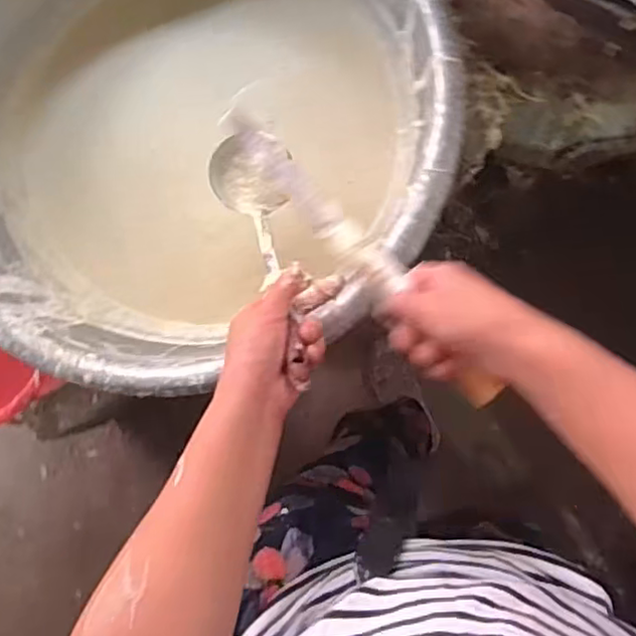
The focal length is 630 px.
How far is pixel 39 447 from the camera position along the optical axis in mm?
1359

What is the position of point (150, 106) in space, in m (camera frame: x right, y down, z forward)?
(-0.211, -0.267, 0.757)

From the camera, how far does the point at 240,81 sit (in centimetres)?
78.8

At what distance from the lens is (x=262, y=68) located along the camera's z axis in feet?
2.614

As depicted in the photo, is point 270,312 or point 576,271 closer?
point 270,312

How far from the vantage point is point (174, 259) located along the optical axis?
30.77 inches

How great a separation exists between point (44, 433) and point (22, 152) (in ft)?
1.699

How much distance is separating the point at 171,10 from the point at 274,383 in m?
0.576

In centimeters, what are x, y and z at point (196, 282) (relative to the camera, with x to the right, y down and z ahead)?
(-15.3, -4.8, 79.2)

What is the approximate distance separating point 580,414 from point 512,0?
0.373m

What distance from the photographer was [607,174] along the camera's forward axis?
1250mm

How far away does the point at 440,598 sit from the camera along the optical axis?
1.277ft

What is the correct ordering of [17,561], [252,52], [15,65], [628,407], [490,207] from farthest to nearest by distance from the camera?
[17,561] > [490,207] > [252,52] > [15,65] > [628,407]

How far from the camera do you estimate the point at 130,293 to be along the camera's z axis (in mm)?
777

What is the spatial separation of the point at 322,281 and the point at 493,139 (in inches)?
10.88

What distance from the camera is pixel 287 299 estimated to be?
511 millimetres

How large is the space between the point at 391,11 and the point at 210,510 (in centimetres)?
55.4

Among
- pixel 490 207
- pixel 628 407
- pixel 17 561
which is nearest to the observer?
pixel 628 407

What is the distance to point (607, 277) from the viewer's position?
1311mm

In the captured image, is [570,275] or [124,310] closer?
[124,310]

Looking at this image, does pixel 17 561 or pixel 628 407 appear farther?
pixel 17 561

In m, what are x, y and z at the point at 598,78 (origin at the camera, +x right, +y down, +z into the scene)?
(0.269, -0.229, 0.571)

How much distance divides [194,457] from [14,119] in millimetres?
531
